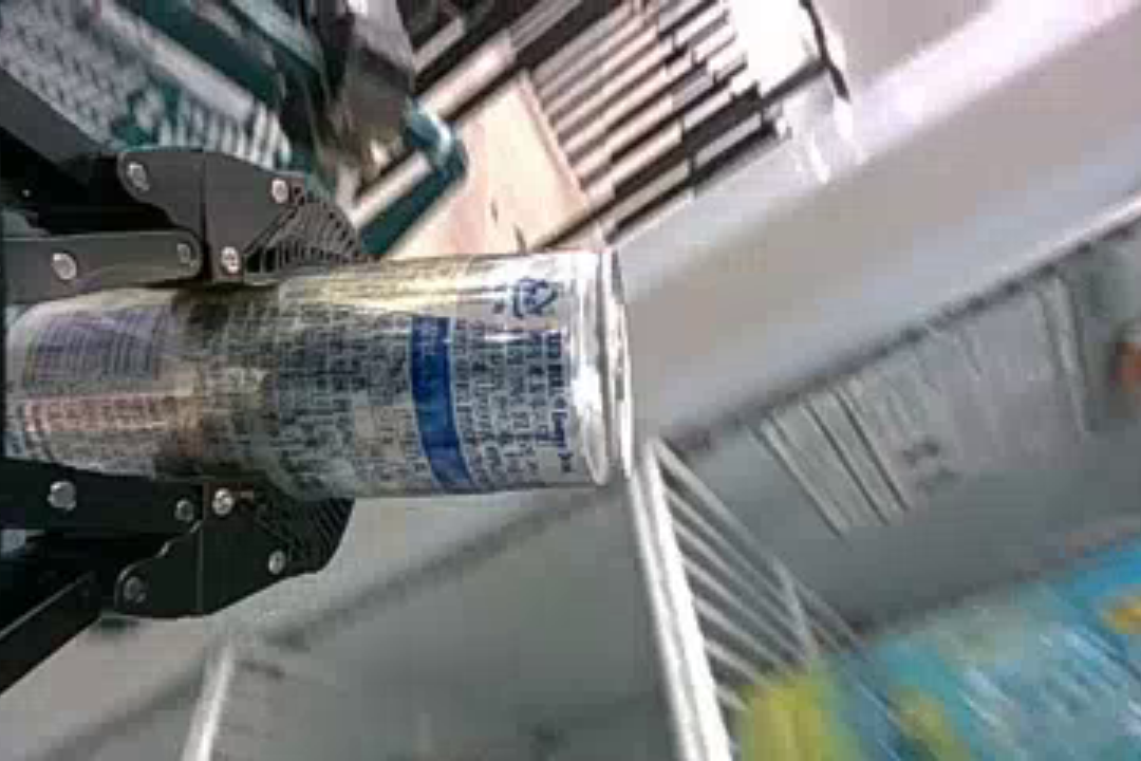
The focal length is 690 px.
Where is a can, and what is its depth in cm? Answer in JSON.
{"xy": [423, 375], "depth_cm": 14.0}
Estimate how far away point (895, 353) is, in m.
0.27
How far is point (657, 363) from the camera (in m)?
0.27
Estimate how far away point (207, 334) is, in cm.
14.6
